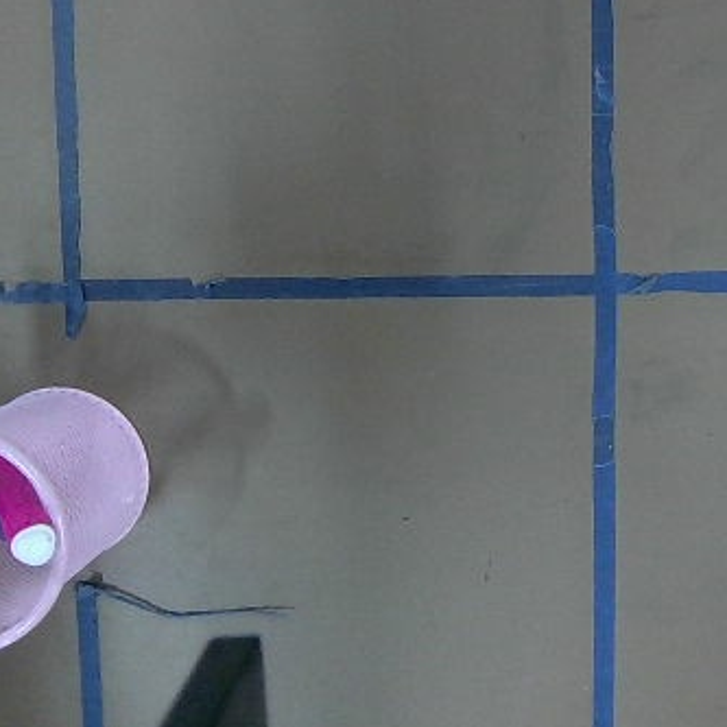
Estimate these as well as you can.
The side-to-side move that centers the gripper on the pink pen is 185 millimeters left.
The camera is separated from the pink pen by 378 millimeters.
